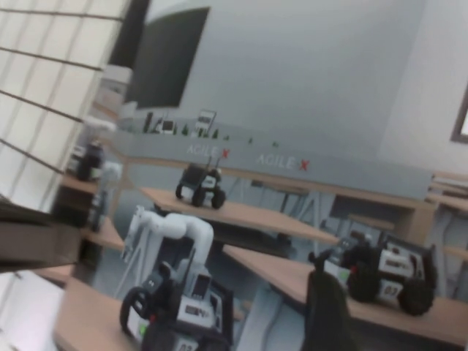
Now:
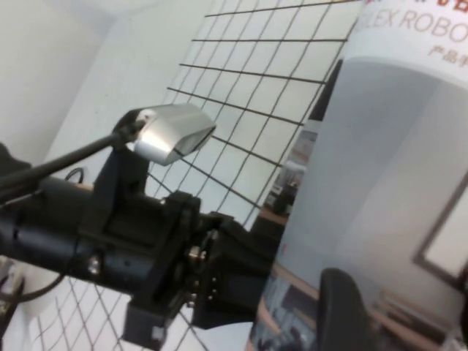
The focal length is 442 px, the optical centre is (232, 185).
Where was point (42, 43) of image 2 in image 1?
out of view
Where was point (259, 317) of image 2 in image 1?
moved
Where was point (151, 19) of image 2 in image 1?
out of view
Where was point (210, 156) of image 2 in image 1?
out of view
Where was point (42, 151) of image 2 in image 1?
out of view
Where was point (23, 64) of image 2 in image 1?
out of view
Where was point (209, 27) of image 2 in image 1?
out of view
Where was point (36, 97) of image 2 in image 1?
out of view
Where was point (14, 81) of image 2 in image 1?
out of view
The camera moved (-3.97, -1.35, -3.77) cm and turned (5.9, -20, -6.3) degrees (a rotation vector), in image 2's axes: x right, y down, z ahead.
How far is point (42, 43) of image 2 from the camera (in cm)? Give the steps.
In image 1: out of view, so can't triangulate
Estimated depth ≈ 118.5 cm
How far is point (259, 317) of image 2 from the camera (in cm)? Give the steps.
In image 1: it moved, so can't triangulate
Estimated depth ≈ 15.6 cm
